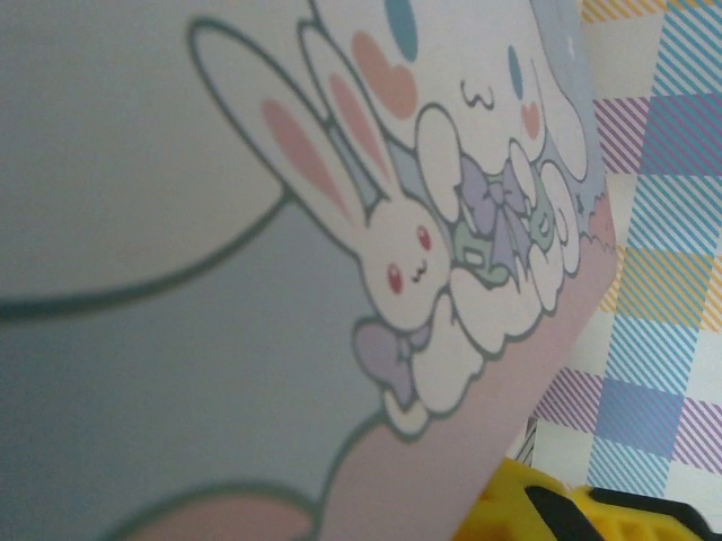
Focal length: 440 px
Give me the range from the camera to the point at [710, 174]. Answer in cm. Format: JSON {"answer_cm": 48.6}
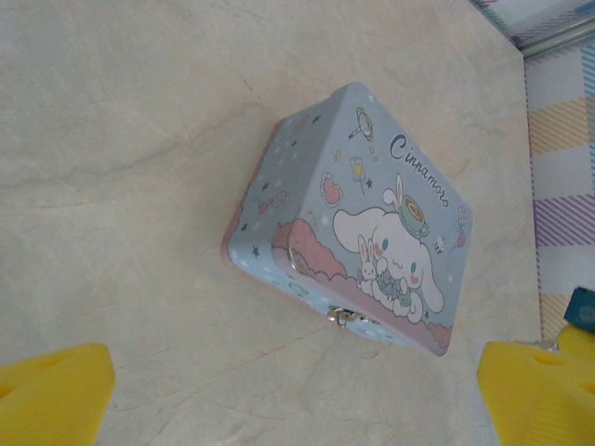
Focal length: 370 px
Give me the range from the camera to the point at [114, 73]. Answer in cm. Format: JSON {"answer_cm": 20.7}
